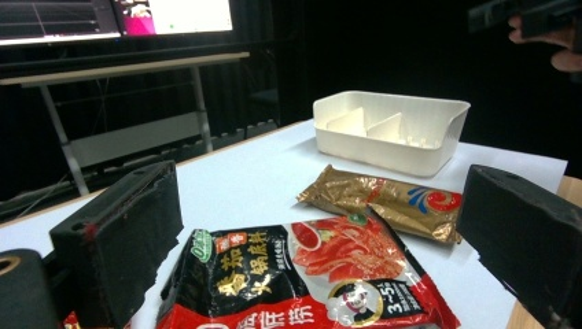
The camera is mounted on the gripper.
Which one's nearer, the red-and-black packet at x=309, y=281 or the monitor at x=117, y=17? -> The red-and-black packet is the nearer one.
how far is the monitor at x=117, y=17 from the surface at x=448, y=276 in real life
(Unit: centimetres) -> It's about 171.9 cm.
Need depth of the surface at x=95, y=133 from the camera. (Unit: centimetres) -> Estimated at 177.0 cm.
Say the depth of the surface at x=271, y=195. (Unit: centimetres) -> It's 43.1 cm away.
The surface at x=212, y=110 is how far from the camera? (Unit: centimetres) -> Estimated at 253.2 cm.
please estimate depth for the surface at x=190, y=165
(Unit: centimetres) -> About 54.1 cm.
